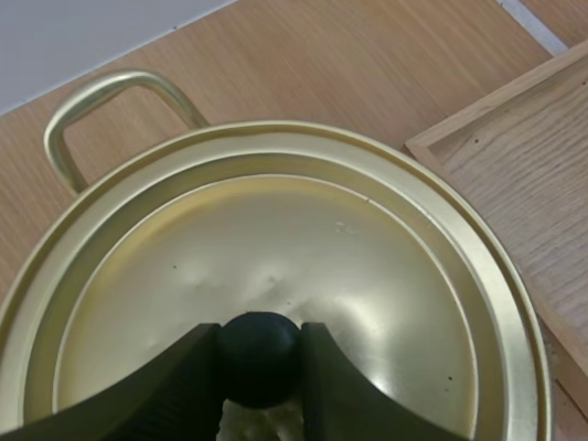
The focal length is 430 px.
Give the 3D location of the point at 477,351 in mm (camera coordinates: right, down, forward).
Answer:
(58, 41, 132)

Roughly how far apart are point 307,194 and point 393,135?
0.107m

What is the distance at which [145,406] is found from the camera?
2.91 inches

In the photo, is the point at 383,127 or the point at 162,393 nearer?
the point at 162,393

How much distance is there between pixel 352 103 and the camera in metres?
0.247

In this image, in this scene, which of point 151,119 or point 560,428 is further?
point 151,119

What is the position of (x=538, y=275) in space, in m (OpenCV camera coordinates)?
(0.118, 0.026, 0.201)

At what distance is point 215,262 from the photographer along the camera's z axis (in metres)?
0.145

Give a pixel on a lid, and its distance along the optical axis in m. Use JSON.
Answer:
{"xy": [366, 269], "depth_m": 0.142}

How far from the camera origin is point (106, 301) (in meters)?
0.145

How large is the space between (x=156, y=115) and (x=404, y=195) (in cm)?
16.2

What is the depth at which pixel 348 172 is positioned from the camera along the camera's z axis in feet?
0.502

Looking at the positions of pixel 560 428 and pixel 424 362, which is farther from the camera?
pixel 560 428

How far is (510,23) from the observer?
10.34 inches

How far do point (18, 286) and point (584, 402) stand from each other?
9.03 inches

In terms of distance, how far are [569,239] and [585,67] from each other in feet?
0.345

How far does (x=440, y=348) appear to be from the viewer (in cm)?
13.2

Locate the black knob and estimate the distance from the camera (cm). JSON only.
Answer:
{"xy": [258, 354], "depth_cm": 11.0}

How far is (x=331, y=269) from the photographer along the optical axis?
0.142m
